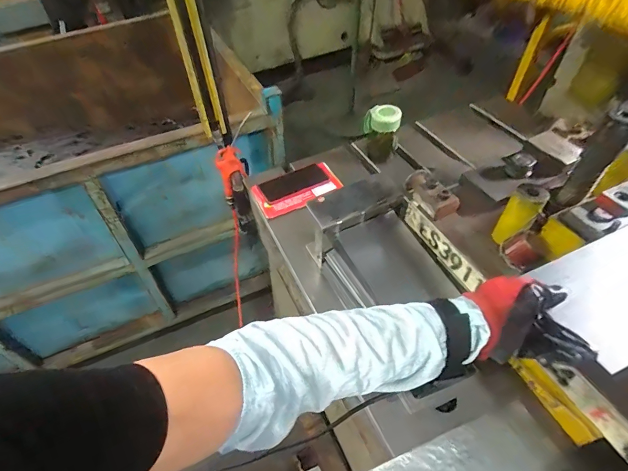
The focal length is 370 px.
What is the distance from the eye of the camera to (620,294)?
44.6 cm

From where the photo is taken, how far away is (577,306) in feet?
1.42

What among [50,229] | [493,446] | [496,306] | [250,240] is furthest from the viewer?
[250,240]

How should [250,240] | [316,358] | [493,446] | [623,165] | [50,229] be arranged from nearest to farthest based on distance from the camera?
[316,358] < [493,446] < [623,165] < [50,229] < [250,240]

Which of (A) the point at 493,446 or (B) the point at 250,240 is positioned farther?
(B) the point at 250,240

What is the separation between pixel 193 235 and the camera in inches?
53.03

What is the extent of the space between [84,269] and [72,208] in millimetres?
270

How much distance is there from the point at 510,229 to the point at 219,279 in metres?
1.24

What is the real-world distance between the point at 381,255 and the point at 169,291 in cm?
110.8

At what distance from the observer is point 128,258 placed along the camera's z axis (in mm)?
1256

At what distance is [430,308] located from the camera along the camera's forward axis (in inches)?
14.75

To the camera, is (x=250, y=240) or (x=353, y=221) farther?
(x=250, y=240)

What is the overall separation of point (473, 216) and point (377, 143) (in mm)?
377

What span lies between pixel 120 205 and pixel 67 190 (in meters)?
0.19

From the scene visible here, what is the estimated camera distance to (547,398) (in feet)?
1.78

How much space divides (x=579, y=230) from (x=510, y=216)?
81 mm

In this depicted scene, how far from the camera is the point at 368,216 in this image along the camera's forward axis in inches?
26.58

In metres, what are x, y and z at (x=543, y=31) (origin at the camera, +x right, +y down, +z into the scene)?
(0.640, -0.575, 1.113)

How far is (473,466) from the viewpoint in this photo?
1.699 ft

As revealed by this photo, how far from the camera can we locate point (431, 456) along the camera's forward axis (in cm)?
52.0

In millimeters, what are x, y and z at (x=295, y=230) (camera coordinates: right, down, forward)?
(-46, -13, 851)

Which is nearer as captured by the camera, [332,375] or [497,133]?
[332,375]

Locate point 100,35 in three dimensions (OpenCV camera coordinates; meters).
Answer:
(-0.965, -0.904, 1.560)
